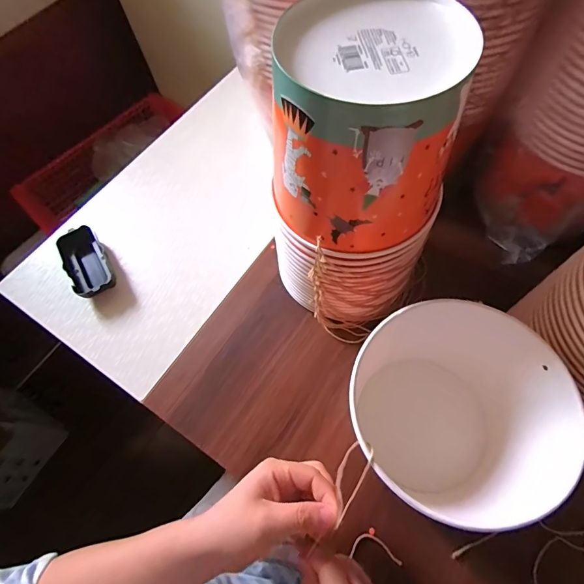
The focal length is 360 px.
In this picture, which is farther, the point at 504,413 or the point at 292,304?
the point at 292,304

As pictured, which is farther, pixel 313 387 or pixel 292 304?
pixel 292 304

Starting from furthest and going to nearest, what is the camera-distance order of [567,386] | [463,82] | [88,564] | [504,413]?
[504,413], [88,564], [567,386], [463,82]

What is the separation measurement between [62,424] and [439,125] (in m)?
1.236

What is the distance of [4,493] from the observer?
3.202 feet

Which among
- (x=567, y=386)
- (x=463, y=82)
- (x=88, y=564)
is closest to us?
(x=463, y=82)

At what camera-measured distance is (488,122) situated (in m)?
0.400

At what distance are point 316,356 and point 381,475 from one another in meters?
0.189

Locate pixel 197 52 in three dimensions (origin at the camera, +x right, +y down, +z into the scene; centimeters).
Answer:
(-30.4, -76.7, 116.0)

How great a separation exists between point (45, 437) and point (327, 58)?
1203mm

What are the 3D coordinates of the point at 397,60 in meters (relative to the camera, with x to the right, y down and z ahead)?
(0.069, -0.150, 0.235)

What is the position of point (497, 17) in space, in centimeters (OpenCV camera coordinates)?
(17.1, -22.8, 30.0)

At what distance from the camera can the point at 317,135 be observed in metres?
0.232

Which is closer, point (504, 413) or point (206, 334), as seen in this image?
point (504, 413)

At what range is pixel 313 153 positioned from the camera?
24.5 cm

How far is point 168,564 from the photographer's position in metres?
0.281

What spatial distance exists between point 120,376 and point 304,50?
386mm

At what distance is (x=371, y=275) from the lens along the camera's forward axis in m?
0.355

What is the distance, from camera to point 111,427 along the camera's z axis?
1217 mm

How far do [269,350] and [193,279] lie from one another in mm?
150

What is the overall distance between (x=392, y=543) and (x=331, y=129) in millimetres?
372

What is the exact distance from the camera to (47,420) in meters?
1.023

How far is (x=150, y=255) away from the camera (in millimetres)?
511
